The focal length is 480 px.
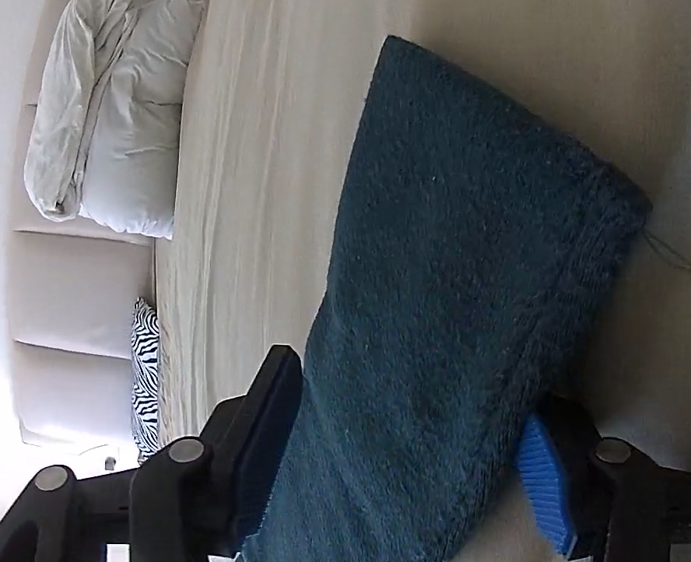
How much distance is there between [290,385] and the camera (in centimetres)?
10.8

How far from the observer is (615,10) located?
8.4cm

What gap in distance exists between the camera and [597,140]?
93mm

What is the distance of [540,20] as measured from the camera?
106mm

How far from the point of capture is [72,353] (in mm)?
1777

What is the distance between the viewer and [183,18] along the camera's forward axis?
1.021 meters

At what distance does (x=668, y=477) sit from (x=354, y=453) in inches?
4.80

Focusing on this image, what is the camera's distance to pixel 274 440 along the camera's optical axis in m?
0.096

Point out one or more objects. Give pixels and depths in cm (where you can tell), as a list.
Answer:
- loose thread (672,254)
- sleeve (457,263): 11.9 cm

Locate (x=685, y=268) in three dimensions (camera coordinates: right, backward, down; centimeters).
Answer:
(6.3, -7.3, -0.1)

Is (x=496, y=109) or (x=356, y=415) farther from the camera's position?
(x=356, y=415)

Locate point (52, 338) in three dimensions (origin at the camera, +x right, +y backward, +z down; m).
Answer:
(-1.213, -1.720, 0.263)

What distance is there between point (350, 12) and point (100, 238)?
5.772ft

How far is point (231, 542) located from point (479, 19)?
0.149 meters

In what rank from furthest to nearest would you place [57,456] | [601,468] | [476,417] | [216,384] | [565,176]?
[57,456], [216,384], [476,417], [565,176], [601,468]

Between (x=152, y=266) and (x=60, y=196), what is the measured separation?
0.821 m

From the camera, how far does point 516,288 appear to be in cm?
10.2

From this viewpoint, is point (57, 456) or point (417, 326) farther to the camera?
point (57, 456)
